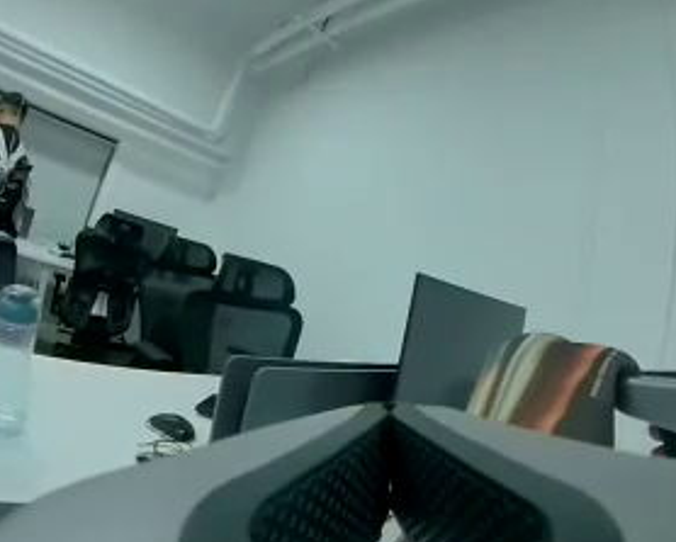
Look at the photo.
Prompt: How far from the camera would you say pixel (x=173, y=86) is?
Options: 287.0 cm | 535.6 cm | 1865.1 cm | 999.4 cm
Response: 287.0 cm

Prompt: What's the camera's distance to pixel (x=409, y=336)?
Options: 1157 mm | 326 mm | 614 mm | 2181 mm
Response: 614 mm

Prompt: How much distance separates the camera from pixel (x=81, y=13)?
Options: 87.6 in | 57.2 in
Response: 87.6 in

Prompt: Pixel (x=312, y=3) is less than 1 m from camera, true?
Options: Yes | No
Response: No

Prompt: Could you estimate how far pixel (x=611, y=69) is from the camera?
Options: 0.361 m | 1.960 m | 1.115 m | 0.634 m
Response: 1.115 m

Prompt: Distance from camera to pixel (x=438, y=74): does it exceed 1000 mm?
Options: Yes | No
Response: Yes

